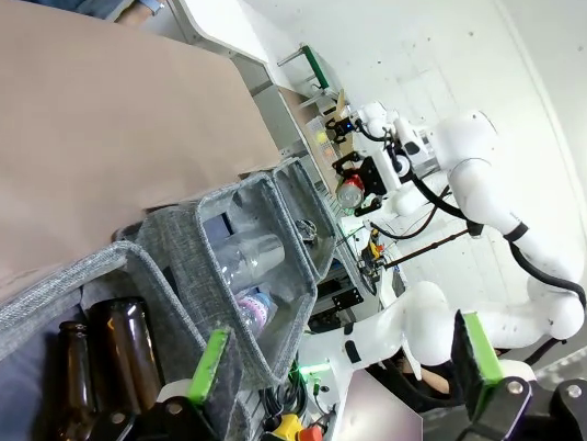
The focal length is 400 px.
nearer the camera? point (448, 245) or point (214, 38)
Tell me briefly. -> That's point (214, 38).
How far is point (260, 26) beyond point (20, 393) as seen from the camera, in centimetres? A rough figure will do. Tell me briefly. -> By about 184 cm.
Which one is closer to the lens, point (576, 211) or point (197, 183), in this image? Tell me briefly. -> I'd say point (197, 183).
